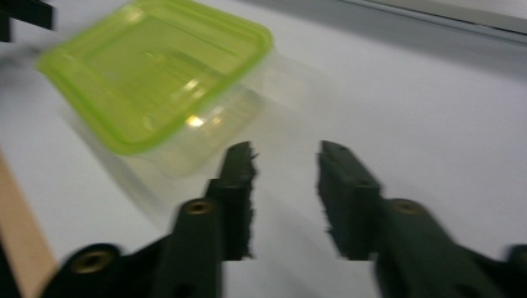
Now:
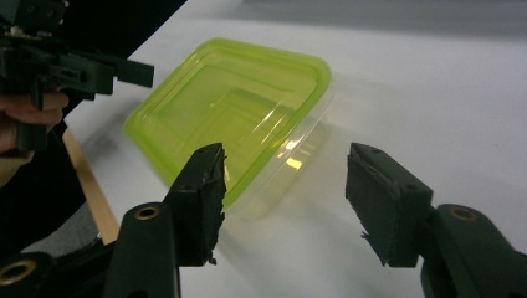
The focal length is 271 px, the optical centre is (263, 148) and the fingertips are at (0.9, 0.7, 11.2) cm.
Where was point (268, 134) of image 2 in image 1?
[196, 93]
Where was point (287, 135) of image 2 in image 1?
[216, 98]
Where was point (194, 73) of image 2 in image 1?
[135, 22]
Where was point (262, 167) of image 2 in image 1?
[185, 122]
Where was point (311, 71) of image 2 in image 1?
[255, 38]
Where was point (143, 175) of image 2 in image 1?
[56, 116]
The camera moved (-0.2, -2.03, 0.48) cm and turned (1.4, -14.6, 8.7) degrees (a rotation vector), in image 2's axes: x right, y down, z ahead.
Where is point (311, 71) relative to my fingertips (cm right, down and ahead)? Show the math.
In image 1: (255, 38)
Lens distortion: small
Corrected for the turn = (255, 38) rotated by (-1.4, 14.6, -8.7) degrees = (308, 41)
Disparity in y = 41 − 71 = -30 px
Pixels from centre = 41 − 148 = -107 px
Depth = (focal length × move down − pixels from centre × move ahead) / disparity = (271 × (-2.03) − (-107) × 0.48) / (-30) = (-550.13 − (-51.36)) / (-30) = -498.77 / (-30) = 16.6 cm
Right of the camera = (x − centre x) × depth / focal length = (311 − 263) × 16.6 / 271 = 2.9 cm
Down from the camera = (y − centre y) × depth / focal length = (71 − 148) × 16.6 / 271 = -4.7 cm
From the fingertips = (right, down, depth) − fingertips = (2.9, -4.7, 16.6) − (0.9, 0.7, 11.2) = (2.0, -5.4, 5.4) cm
Between the fingers? no
